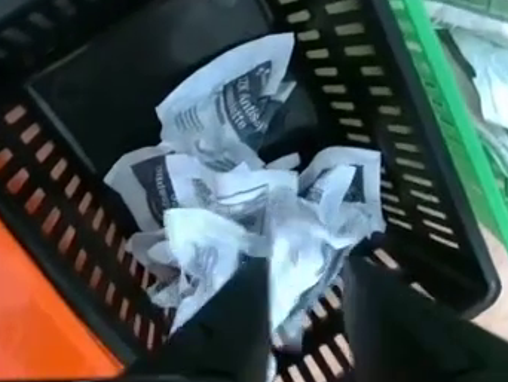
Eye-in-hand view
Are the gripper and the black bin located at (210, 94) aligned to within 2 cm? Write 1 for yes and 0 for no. 0
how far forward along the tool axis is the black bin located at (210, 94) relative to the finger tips about 0.062 m
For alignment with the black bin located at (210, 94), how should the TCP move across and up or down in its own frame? 0.026 m left / 0.031 m up
